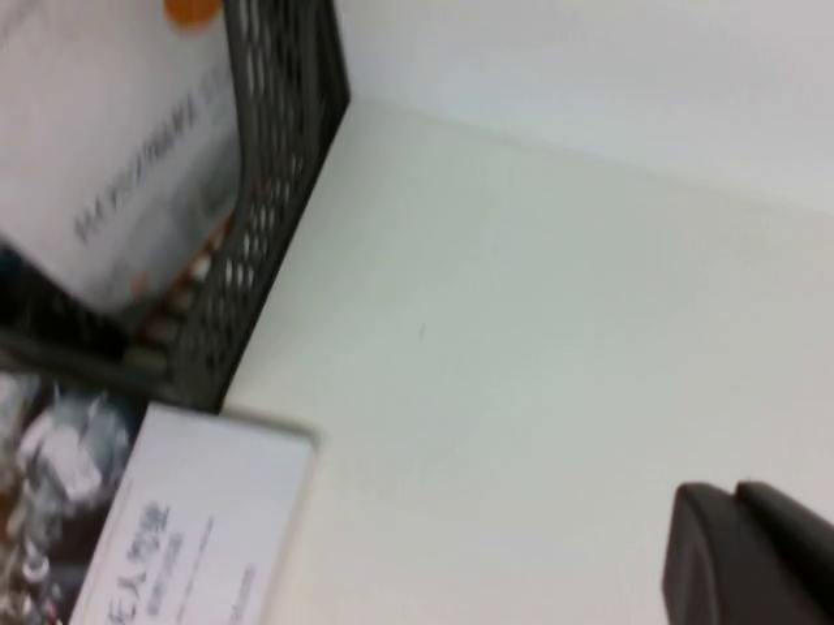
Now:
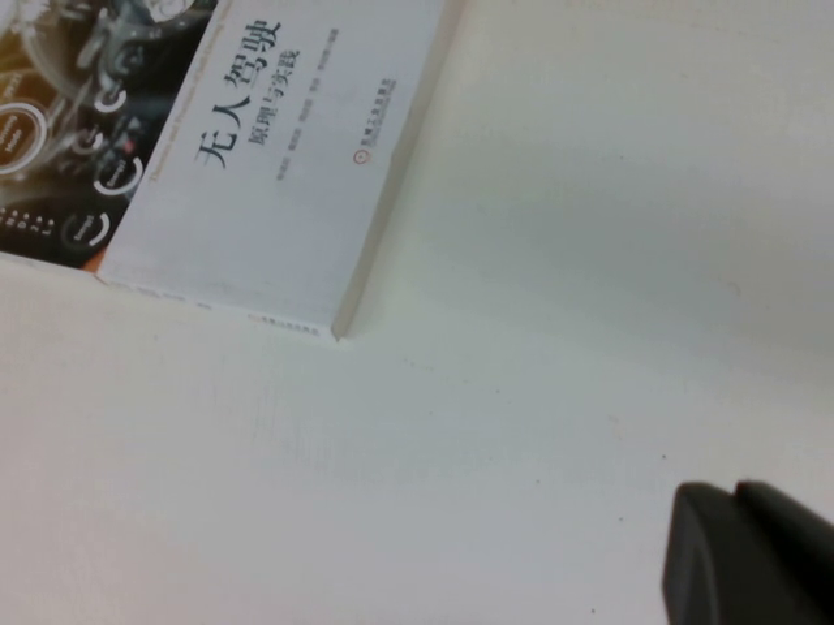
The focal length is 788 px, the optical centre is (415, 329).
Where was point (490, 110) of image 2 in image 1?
[325, 590]
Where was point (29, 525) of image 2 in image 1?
out of view
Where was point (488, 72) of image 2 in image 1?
[324, 556]
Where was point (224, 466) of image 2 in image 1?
out of view
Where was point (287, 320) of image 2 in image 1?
out of view
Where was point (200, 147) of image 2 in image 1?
[108, 614]
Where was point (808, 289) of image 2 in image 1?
out of view
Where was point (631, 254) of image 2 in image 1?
out of view
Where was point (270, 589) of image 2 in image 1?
out of view
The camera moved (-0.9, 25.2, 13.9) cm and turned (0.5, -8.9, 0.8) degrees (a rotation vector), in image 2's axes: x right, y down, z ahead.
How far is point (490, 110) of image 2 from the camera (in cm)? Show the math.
Same point in image 1: (325, 590)
Lens distortion: small
With the camera's turn undone = (325, 590) rotated by (-0.5, 8.9, -0.8) degrees = (451, 597)
Shift in y = 597 - 110 = 487 px
Pixels from centre = 597 - 329 = 268 px
Depth = (focal length · move down - pixels from centre · move ahead) / shift = (788 · 25.2 - 268 · 13.9) / 487 = (19857.6 - 3725.2) / 487 = 16132.4 / 487 = 33.1 cm
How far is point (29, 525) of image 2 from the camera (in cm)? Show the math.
Same point in image 1: out of view, so can't triangulate
Depth ≈ 31.1 cm
